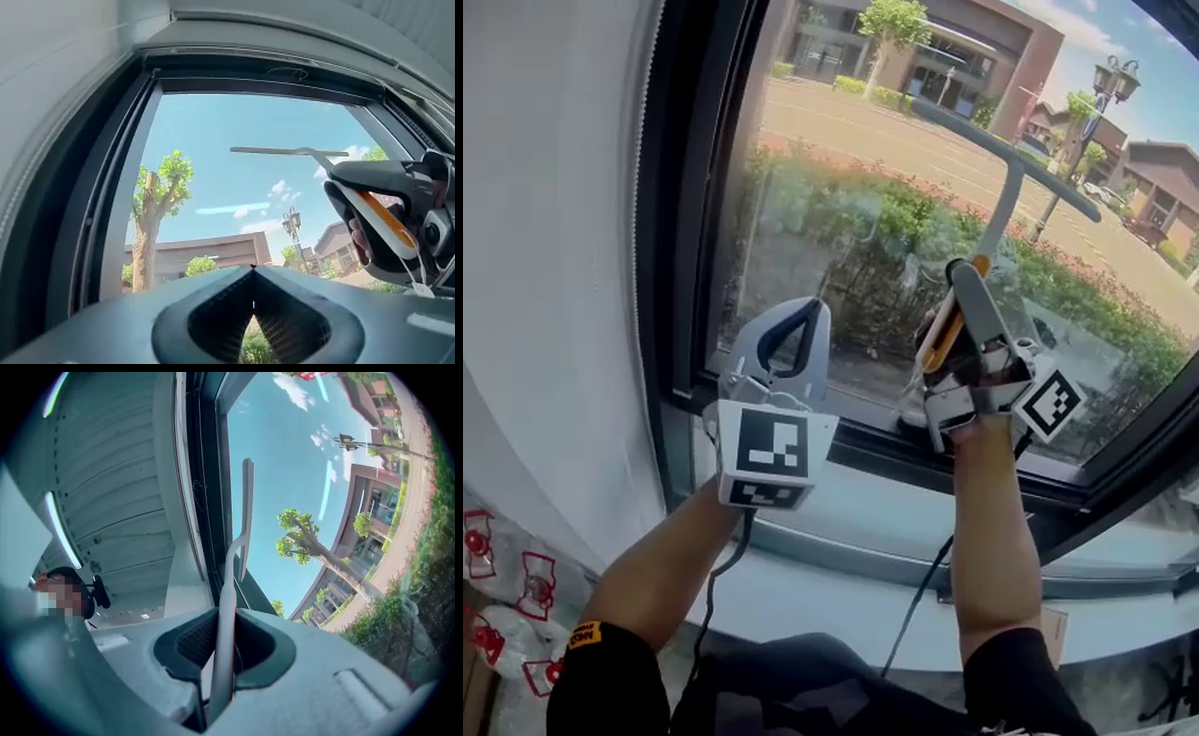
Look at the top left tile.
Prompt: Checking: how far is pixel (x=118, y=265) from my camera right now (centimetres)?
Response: Approximately 17.8 centimetres

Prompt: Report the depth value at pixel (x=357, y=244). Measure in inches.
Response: Approximately 5.2 inches

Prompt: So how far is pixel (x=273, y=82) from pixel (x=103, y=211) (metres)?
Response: Approximately 0.442 metres

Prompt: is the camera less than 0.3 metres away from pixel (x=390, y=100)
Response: No

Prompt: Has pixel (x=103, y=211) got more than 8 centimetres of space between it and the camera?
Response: Yes

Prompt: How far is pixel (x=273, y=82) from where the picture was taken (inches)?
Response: Approximately 15.8 inches

